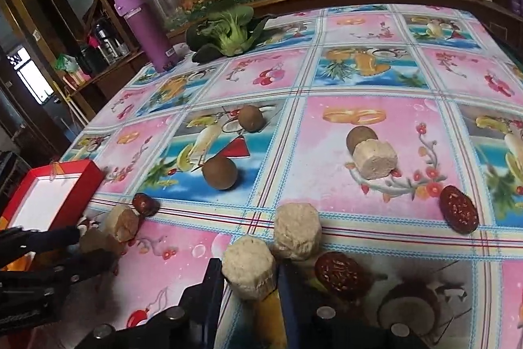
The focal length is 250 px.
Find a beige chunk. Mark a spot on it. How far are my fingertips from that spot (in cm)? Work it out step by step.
Where the fingertips would meet: pixel (252, 269), depth ≈ 12.9 cm
Beige chunk: pixel (247, 260), depth ≈ 10.9 cm
Ahead = object depth − fingertip depth = 10.9 − 12.9 = -2.0 cm
Right of the fingertips ≈ -0.2 cm
Down from the fingertips ≈ -1.0 cm
Straight-line distance = √(ahead² + right² + down²) = √((-2.0)² + (-0.2)² + (-1.0)²) = 2.2 cm
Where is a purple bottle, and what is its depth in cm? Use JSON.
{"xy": [131, 5], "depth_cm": 35.4}
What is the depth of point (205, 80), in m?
0.342
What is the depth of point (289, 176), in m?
0.168
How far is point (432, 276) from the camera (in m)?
0.097
